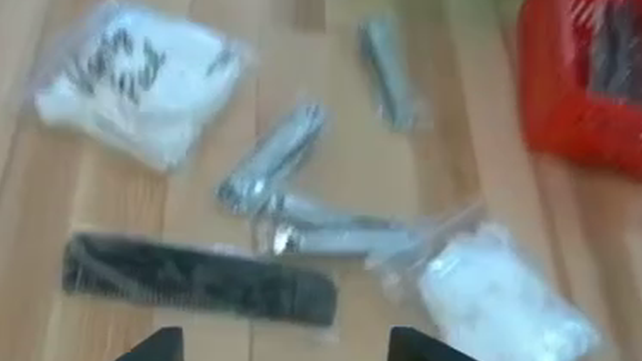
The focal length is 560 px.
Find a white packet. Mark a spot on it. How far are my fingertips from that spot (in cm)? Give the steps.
Where the fingertips would meet: at (296, 351), depth ≈ 11.0 cm
White packet: at (140, 76), depth ≈ 28.7 cm
Forward = object depth − fingertip depth = 28.7 − 11.0 = 17.7 cm
Right of the fingertips ≈ -6.4 cm
Down from the fingertips ≈ -11.1 cm
Distance = √(forward² + right² + down²) = √(17.7² + (-6.4)² + (-11.1)²) = 21.9 cm
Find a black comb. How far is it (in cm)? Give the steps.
Location: (121, 267)
Edges: (64, 258), (333, 304)
Size in the image = √((333 − 64)² + (304 − 258)²) = 273 px
True size ≈ 12.8 cm
Distance = focal length × true size ÷ size in the image = 560 × 12.8 ÷ 273 = 26.3 cm
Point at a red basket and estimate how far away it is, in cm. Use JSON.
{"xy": [632, 138], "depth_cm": 31.1}
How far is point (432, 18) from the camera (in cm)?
38.0
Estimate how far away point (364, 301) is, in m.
0.274
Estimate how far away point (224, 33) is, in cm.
33.6
